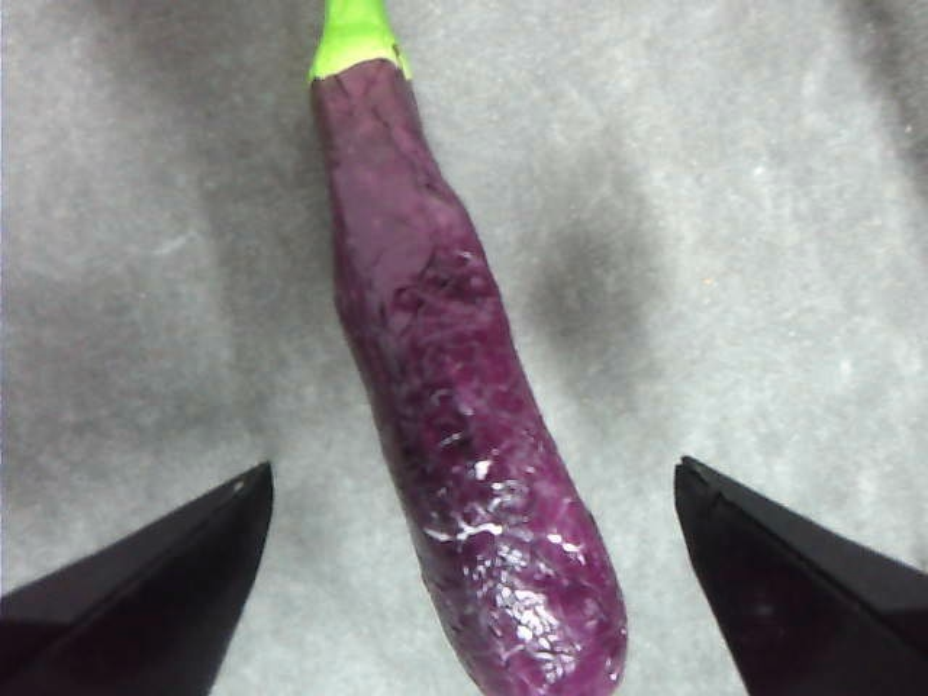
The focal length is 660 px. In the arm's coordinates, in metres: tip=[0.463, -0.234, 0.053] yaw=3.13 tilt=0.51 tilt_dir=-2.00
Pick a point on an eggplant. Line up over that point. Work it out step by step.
Eggplant: at (457, 435)
Where the gripper would land: (474, 481)
Offset right in the image ≈ -0.005 m
Offset up in the image ≈ 0.010 m
Image right, in the arm's axes = (cos(yaw), sin(yaw)) = (cos(3.13), sin(3.13)) = (-1.000, 0.012)
Image up, in the arm's axes = (-sin(yaw), cos(yaw)) = (-0.012, -1.000)
Move = offset right × image right + offset up × image up = -0.005 × (-1.000, 0.012) + 0.010 × (-0.012, -1.000) = (0.005, -0.010) m
New position = tip + move = (0.463, -0.234) + (0.005, -0.010) = (0.468, -0.244) m
Length of the move = √(0.005² + (-0.010)²) = 0.011 m
Lined up before the move (within 0.02 m)? 0.011 < 0.02, so yes
